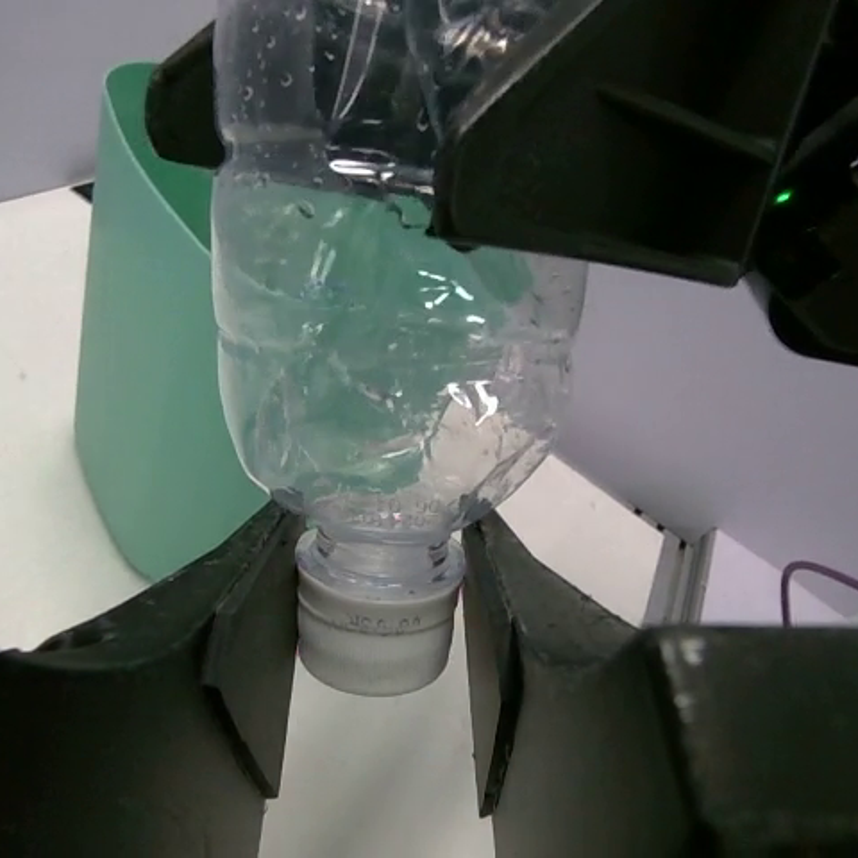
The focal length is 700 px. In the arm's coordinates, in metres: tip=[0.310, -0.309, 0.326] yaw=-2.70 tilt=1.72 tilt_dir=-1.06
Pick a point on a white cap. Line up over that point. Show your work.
White cap: at (383, 626)
Spot straight below the gripper: (385, 514)
Gap right in the picture ~ -0.002 m
Gap up in the picture ~ -0.031 m
Picture right, in the arm's axes = (cos(yaw), sin(yaw)) = (cos(-2.70), sin(-2.70)) = (-0.904, -0.427)
Picture up, in the arm's axes = (-sin(yaw), cos(yaw)) = (0.427, -0.904)
Move = gap right * picture right + gap up * picture up = -0.002 * (-0.904, -0.427) + (-0.031) * (0.427, -0.904) = (-0.011, 0.029) m
Target = tip + move = (0.310, -0.309) + (-0.011, 0.029) = (0.299, -0.280) m
Distance to move = sqrt((-0.011)**2 + 0.029**2) = 0.031 m
Lined up before moving (within 0.02 m)? 0.031 >= 0.02, so no
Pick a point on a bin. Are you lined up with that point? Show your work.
Bin: at (147, 358)
Spot straight below the gripper: (385, 514)
Gap right in the picture ~ -0.076 m
Gap up in the picture ~ 0.176 m
Picture right, in the arm's axes = (cos(yaw), sin(yaw)) = (cos(-2.70), sin(-2.70)) = (-0.904, -0.427)
Picture up, in the arm's axes = (-sin(yaw), cos(yaw)) = (0.427, -0.904)
Move = gap right * picture right + gap up * picture up = -0.076 * (-0.904, -0.427) + 0.176 * (0.427, -0.904) = (0.144, -0.127) m
Target = tip + move = (0.310, -0.309) + (0.144, -0.127) = (0.454, -0.436) m
Distance to move = sqrt(0.144**2 + (-0.127)**2) = 0.192 m
Lined up (within 0.02 m)? 0.192 >= 0.02, so no
